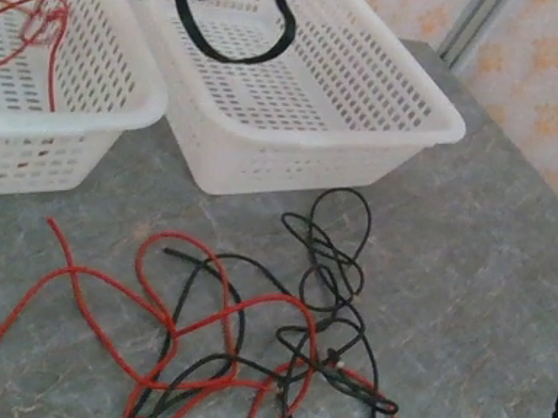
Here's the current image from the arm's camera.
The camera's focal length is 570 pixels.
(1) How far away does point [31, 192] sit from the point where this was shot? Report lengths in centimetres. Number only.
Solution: 40.2
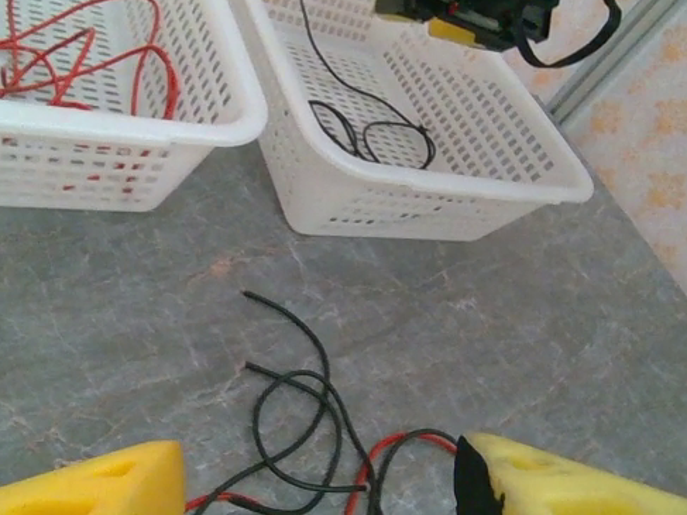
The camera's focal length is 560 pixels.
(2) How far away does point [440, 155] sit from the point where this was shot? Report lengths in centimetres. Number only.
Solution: 55.2
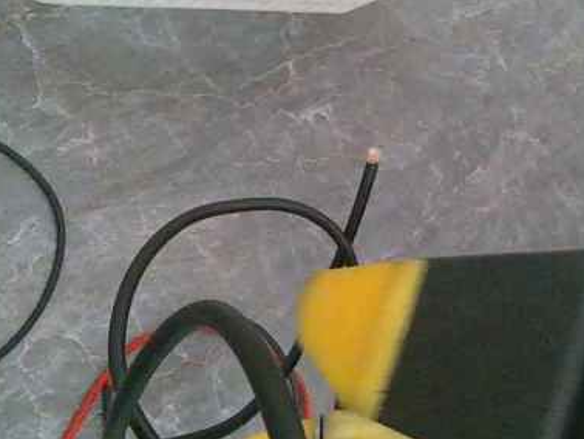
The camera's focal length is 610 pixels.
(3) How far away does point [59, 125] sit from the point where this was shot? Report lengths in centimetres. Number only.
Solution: 27.0
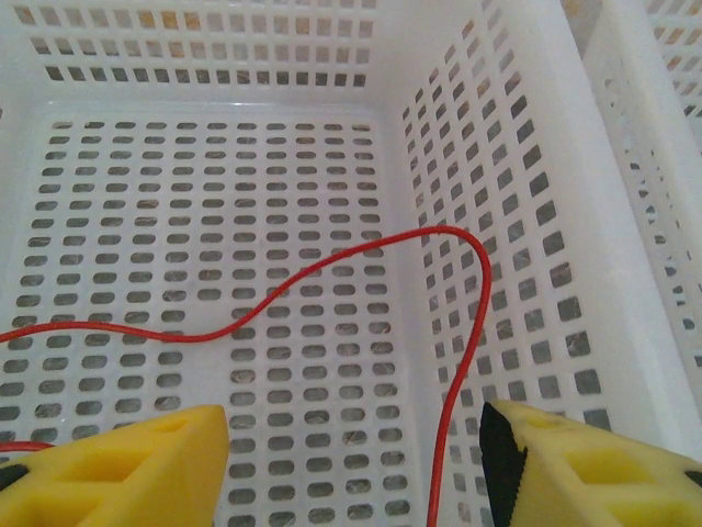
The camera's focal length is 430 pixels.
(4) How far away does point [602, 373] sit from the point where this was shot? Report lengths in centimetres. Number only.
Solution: 11.3
